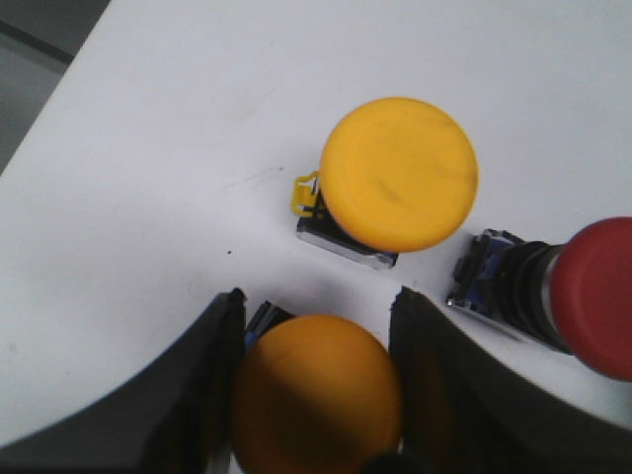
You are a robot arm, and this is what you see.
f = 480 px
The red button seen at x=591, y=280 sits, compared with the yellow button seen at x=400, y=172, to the right in the photo.
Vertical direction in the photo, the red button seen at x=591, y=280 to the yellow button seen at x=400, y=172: up.
